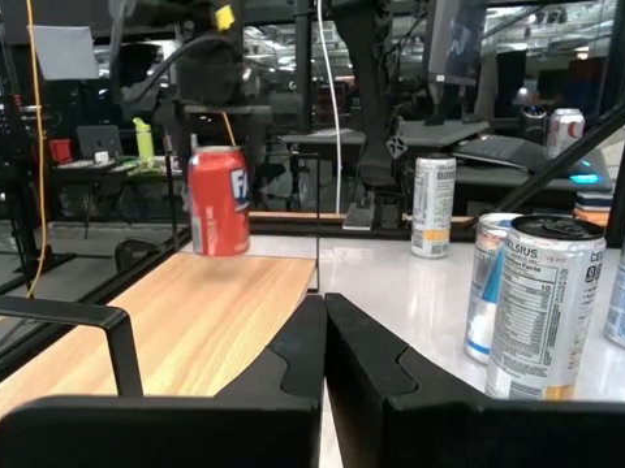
[request] the spot at (449,199) further from lens than the spot at (593,81)
[reply] no
[request] When you look at this picture and think about how far things are from the camera, which would you say is nearer, the spot at (557,53) or the spot at (531,358)?
[reply] Looks like the spot at (531,358).
[request] What's the front-to-back distance from the spot at (201,99) to the spot at (78,204), relative to the camera? I need it in metres. A rough figure will do.
[reply] The spot at (78,204) is 3.0 m farther back.
[request] What depth does the camera see the spot at (9,194) at? I need it in metres. A rough figure will do.
[reply] Somewhere near 2.3 m.
